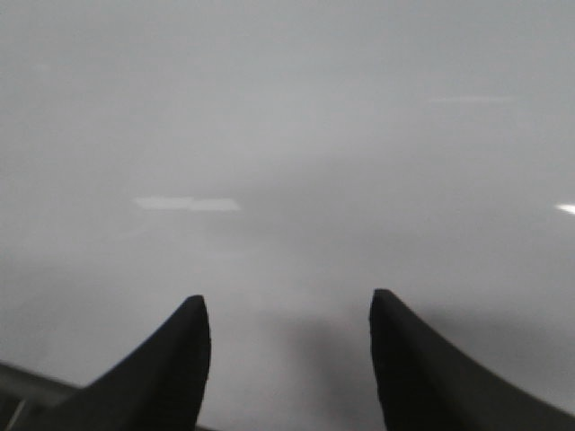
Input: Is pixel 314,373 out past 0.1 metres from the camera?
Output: yes
